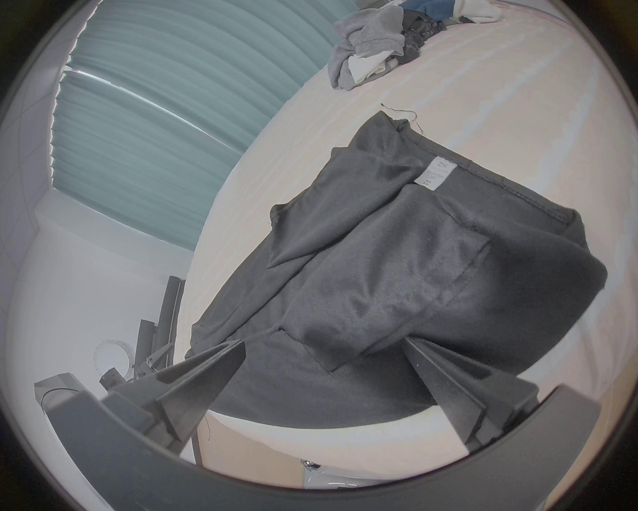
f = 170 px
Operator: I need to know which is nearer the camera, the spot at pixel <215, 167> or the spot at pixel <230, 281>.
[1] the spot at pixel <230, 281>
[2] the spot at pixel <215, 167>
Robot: 1
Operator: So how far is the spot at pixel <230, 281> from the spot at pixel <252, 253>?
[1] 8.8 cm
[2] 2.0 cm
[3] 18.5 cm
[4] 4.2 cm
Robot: 1
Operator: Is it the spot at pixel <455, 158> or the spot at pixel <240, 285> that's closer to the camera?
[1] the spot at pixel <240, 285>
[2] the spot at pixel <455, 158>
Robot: 2
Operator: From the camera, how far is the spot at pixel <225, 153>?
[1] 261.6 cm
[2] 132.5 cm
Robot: 2
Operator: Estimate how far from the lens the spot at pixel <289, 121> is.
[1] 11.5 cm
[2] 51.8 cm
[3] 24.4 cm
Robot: 2
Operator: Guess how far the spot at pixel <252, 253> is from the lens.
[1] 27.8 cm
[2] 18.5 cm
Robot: 1
